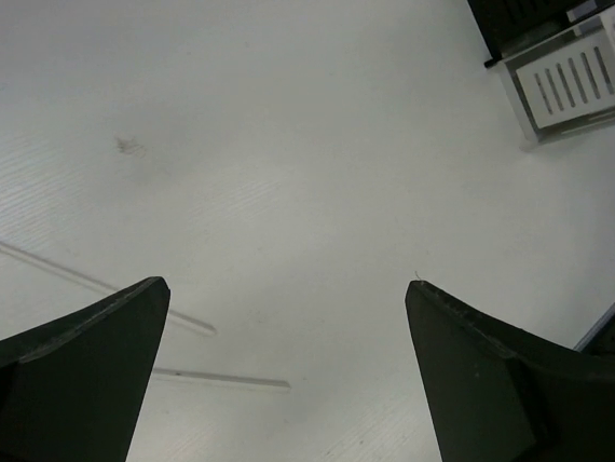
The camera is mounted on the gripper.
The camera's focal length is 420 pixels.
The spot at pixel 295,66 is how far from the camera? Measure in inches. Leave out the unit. 15.5
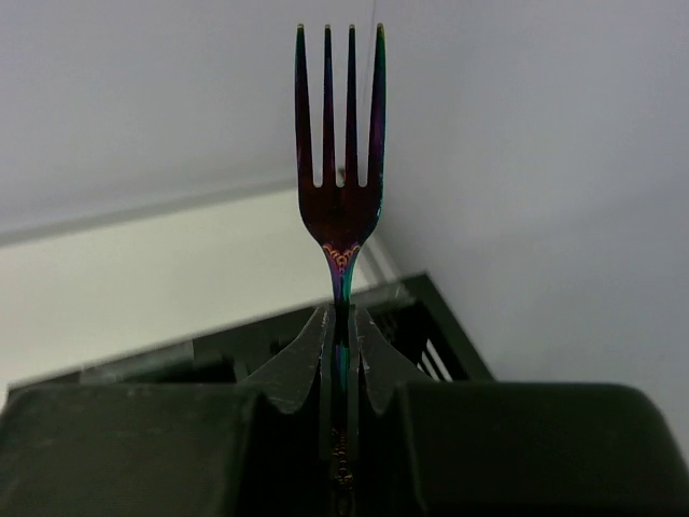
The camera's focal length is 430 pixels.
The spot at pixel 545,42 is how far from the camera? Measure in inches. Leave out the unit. 8.5
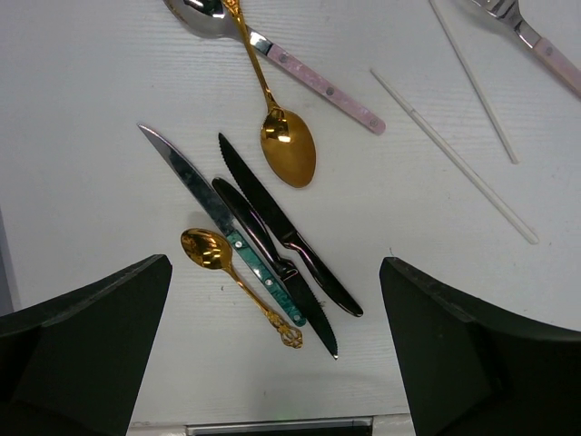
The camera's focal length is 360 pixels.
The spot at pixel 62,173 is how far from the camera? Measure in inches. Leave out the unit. 12.0
